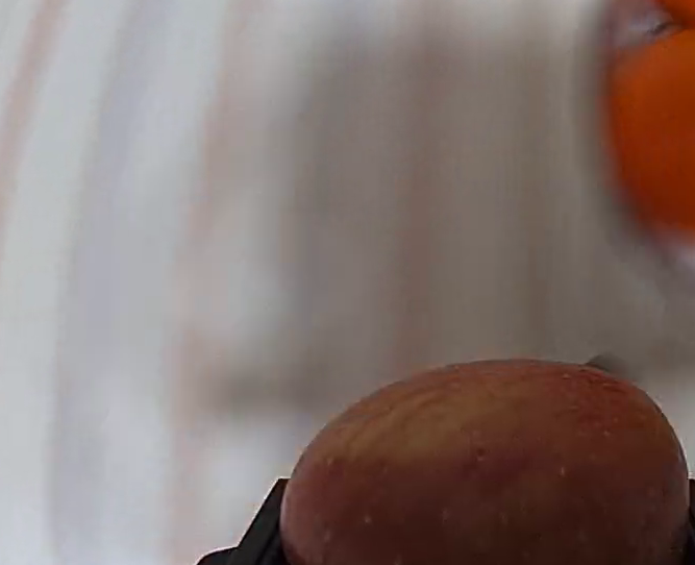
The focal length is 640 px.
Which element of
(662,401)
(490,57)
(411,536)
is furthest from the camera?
(490,57)

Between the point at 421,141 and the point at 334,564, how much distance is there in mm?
139

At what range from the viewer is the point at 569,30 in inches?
8.01

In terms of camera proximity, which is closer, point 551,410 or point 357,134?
point 551,410

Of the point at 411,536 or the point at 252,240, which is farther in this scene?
the point at 252,240

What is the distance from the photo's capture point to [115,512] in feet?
0.56

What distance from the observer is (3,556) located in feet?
0.56

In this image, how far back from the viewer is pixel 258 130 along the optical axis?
0.643 ft

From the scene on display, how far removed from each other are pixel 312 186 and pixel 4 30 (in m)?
0.14

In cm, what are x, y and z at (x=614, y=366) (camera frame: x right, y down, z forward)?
(7.9, 2.5, 17.8)

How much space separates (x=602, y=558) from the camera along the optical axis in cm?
7.7

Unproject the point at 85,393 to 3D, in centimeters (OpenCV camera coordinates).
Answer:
(-8.0, 3.1, 18.0)

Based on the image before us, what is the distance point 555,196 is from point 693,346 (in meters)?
0.07

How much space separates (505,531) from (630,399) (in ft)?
0.10

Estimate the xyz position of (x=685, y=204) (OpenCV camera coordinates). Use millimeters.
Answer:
(78, -19, 134)

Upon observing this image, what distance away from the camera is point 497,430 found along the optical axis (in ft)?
0.28

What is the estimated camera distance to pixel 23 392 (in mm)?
180

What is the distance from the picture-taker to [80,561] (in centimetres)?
16.9

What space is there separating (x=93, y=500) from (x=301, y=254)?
0.10 m

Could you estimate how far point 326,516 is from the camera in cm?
8.9

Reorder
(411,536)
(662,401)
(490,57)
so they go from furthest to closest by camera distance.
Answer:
(490,57) > (662,401) > (411,536)

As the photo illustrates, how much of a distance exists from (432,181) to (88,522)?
0.15 metres
